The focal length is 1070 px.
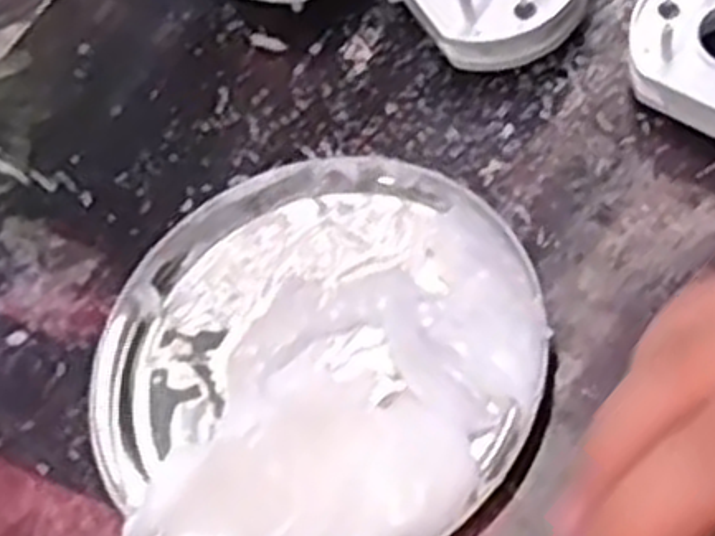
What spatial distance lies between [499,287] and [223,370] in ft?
0.282

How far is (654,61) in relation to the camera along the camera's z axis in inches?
13.29

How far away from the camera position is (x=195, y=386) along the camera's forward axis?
0.357m

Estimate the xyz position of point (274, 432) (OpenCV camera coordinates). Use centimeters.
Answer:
(-1.9, 4.3, 31.7)

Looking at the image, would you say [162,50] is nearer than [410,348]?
No

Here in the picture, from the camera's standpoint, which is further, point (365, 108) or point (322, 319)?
point (365, 108)

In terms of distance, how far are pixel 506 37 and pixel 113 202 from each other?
139 millimetres

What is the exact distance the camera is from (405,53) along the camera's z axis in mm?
391

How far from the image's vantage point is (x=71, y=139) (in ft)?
1.326

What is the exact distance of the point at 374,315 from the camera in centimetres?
35.0

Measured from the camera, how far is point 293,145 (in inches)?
15.20

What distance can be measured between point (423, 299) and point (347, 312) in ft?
0.077

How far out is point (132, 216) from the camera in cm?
38.6

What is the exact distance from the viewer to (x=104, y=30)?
423 millimetres

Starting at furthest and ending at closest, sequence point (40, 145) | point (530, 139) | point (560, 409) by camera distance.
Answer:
point (40, 145) > point (530, 139) > point (560, 409)

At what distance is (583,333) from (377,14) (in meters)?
0.147

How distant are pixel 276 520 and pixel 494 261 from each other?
3.81 inches

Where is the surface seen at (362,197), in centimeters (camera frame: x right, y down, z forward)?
(0.3, -2.4, 36.9)

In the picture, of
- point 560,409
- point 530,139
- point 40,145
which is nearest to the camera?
point 560,409

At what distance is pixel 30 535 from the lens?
13.78 inches

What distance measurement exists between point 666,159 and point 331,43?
130mm

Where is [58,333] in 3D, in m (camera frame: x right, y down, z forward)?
(-0.086, 0.018, 0.374)
